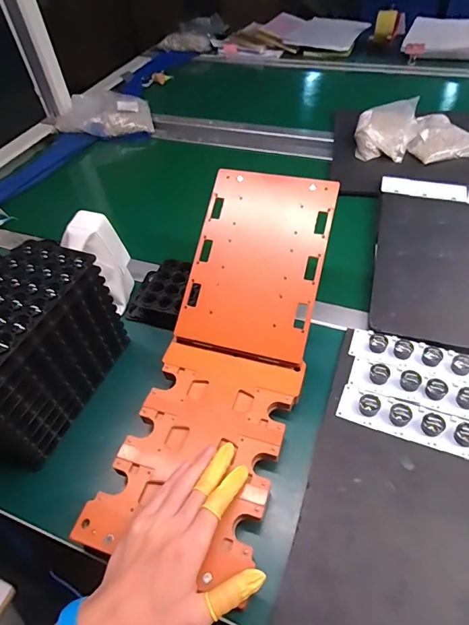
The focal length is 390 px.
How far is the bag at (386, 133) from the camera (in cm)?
81.4
